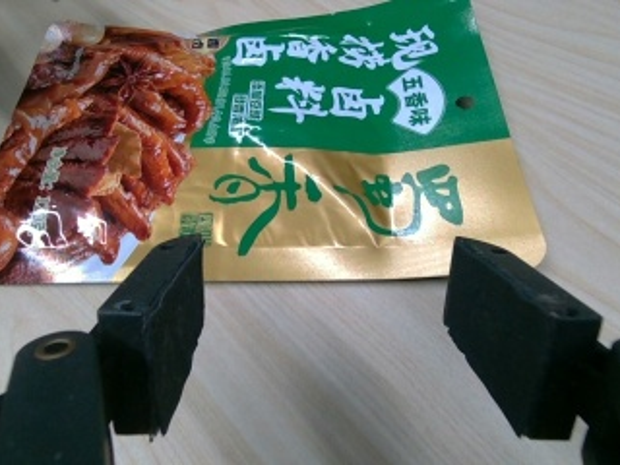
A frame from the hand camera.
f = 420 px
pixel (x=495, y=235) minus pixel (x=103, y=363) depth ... 9.9 centimeters
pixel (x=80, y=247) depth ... 16.3 centimeters
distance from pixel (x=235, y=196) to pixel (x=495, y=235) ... 10.2 centimeters
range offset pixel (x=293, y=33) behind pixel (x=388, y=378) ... 8.7 centimeters
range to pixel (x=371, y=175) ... 17.7 centimeters
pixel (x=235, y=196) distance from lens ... 17.1 centimeters
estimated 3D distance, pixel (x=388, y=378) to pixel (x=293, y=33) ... 18.0 centimeters
